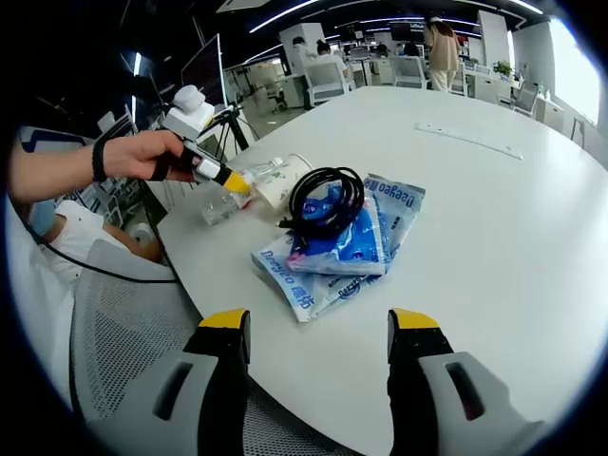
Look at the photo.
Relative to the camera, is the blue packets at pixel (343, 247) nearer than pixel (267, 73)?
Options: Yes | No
Yes

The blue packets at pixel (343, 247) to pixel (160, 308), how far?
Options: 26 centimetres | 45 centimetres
26 centimetres

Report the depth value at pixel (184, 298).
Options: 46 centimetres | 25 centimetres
25 centimetres

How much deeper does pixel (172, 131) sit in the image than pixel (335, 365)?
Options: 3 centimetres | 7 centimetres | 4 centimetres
7 centimetres

